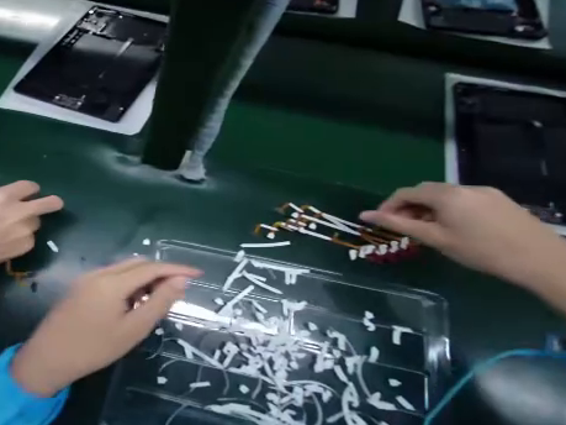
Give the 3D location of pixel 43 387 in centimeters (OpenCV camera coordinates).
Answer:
(-15.1, 15.9, 22.9)

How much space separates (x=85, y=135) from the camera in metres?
0.405

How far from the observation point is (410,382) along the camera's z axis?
43.5 centimetres

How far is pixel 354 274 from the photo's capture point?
457 mm

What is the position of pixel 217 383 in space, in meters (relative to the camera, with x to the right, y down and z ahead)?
(-0.056, 0.200, 0.363)

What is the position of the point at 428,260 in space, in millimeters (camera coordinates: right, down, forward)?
(132, 62, 499)

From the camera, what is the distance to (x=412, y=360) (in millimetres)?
444

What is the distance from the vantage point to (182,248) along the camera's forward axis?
0.397m

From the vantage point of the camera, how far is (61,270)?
34.4cm

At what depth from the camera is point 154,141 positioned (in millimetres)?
356

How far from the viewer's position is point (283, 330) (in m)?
0.405

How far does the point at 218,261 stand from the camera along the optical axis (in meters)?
0.412
